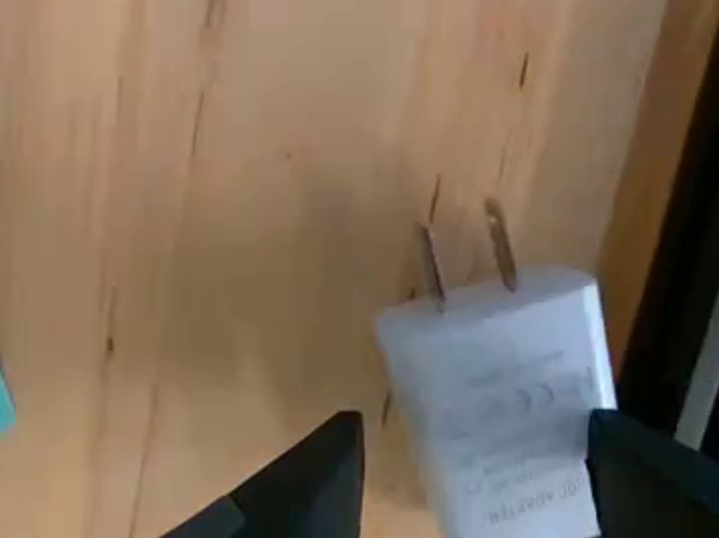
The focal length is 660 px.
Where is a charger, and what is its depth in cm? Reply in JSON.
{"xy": [502, 428], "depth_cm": 10.6}
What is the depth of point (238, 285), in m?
0.116
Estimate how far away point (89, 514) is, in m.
0.120
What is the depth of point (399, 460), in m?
0.130
